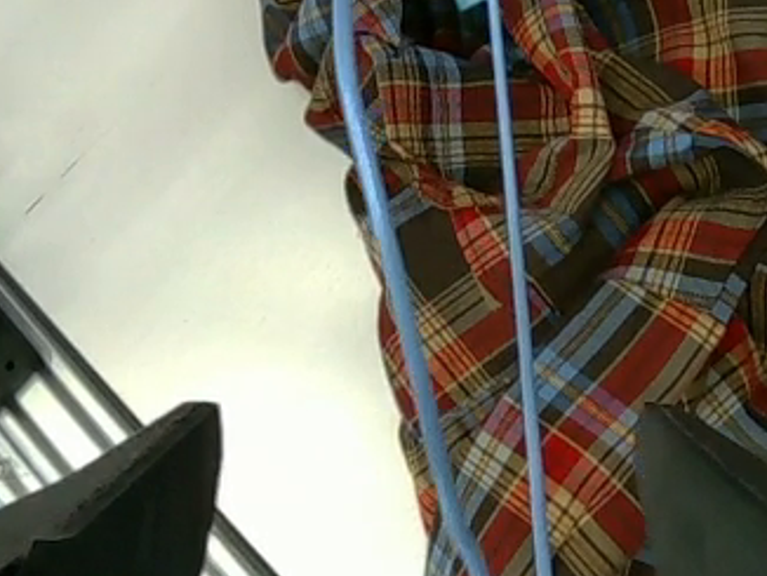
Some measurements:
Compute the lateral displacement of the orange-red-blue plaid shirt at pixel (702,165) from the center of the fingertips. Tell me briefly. Roughly 0.13 meters right.
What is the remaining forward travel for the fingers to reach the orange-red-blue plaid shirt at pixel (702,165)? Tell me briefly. The orange-red-blue plaid shirt at pixel (702,165) is 0.24 meters ahead.
